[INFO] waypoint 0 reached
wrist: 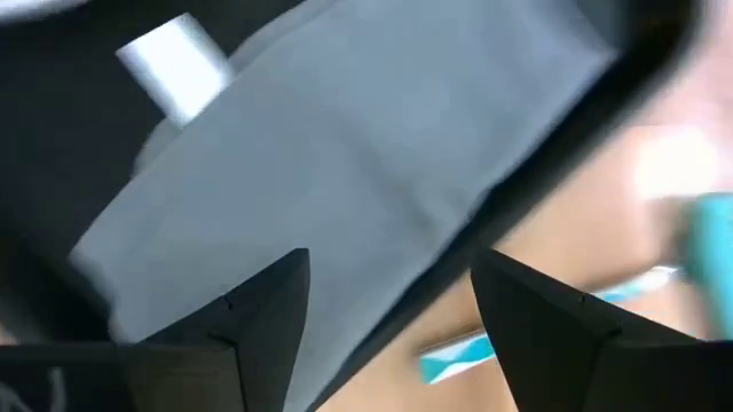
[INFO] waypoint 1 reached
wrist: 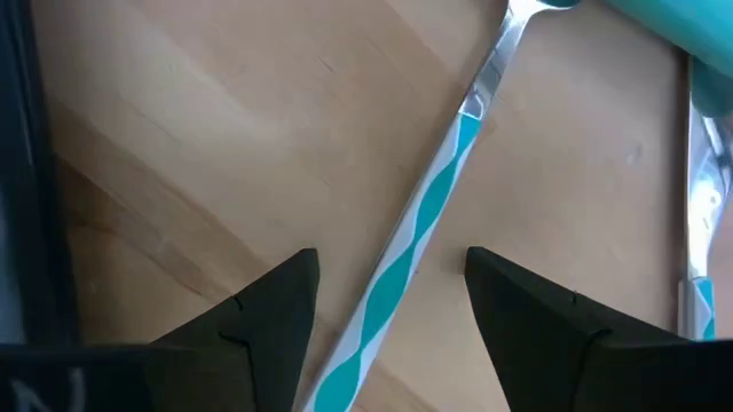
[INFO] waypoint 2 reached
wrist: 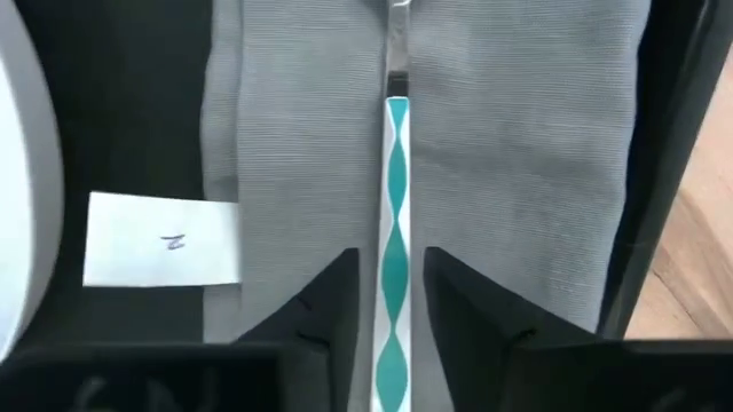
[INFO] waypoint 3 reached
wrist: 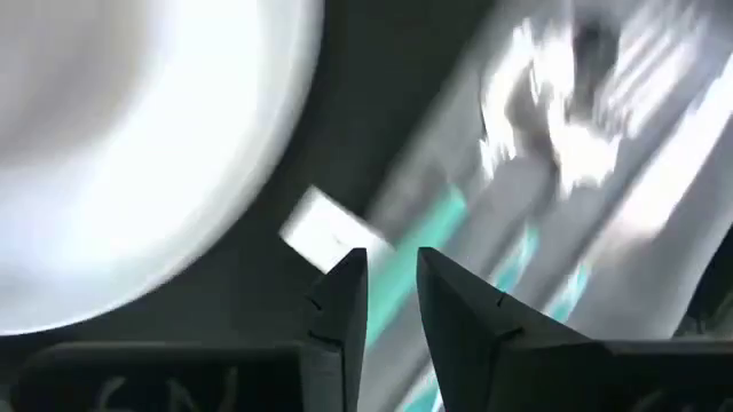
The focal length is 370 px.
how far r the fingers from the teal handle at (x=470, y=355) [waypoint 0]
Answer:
Approximately 98 mm.
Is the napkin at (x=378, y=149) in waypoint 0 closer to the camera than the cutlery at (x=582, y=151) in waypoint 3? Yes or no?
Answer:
No.
